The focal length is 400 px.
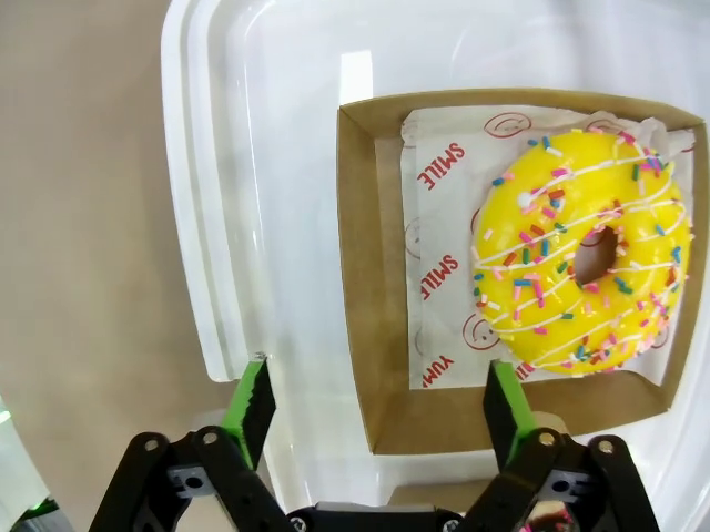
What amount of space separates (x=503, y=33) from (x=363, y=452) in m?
0.200

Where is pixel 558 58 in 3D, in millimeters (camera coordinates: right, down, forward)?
(81, -86, 129)

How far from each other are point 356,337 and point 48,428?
0.265 m

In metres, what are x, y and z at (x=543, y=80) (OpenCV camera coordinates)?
(0.073, -0.076, 0.133)

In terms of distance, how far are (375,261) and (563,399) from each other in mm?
106

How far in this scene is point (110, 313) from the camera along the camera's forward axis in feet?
0.613

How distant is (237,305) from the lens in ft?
0.503

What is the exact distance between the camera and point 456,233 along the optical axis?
15.5cm

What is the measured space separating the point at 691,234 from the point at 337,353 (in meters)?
0.158

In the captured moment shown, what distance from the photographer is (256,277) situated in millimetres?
164

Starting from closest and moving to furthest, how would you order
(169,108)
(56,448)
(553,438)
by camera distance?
(553,438) → (169,108) → (56,448)

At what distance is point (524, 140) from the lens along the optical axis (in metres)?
0.138

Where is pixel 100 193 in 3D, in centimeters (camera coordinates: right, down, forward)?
(-12.6, -4.0, 16.9)

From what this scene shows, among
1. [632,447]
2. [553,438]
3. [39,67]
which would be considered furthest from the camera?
[632,447]

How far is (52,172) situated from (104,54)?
0.069 m

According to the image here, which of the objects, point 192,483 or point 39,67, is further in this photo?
point 39,67

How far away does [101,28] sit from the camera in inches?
5.69

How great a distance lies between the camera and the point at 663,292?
0.118 m

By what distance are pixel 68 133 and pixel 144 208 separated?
0.217 ft

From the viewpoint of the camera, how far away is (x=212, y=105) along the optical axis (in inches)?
5.19

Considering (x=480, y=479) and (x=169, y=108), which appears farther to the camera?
(x=480, y=479)

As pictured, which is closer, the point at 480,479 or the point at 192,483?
the point at 192,483

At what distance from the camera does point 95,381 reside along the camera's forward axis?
203 mm
